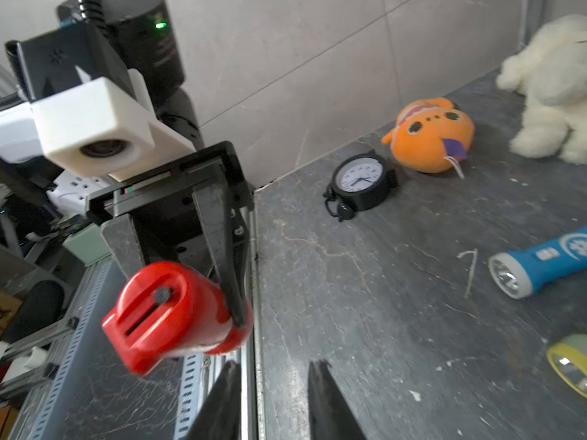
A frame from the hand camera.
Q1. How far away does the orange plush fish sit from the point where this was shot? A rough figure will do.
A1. 42 centimeters.

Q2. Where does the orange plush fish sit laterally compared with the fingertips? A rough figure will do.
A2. Right 23 centimeters.

